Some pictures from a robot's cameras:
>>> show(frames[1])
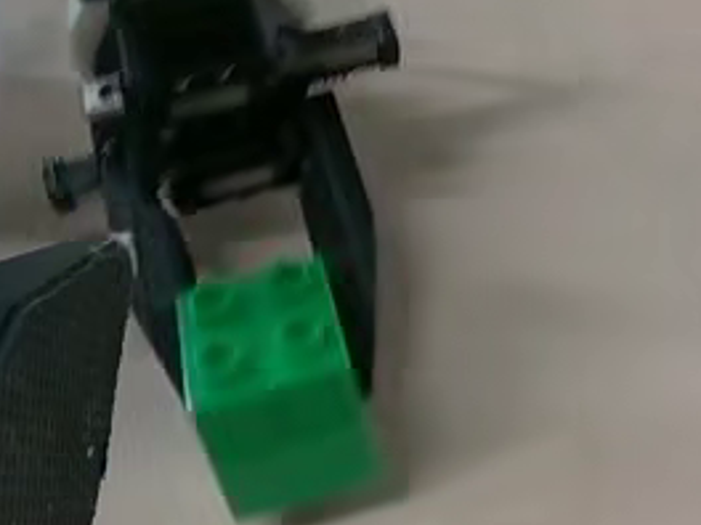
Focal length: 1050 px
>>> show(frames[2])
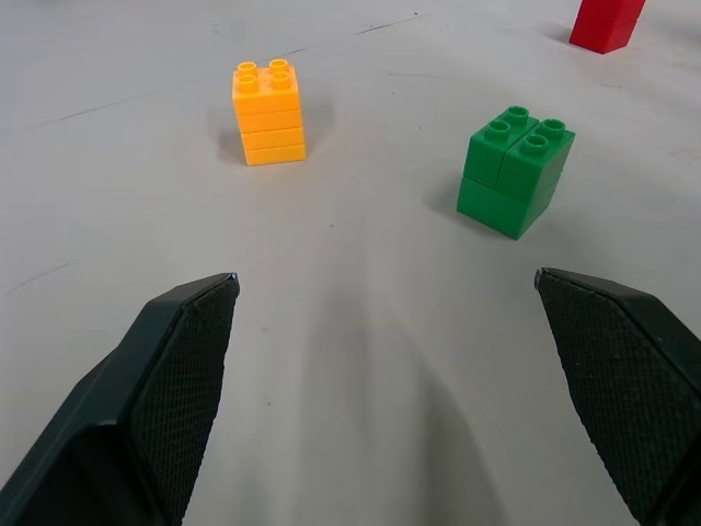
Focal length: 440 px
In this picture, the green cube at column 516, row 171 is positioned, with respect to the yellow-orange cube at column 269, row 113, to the right.
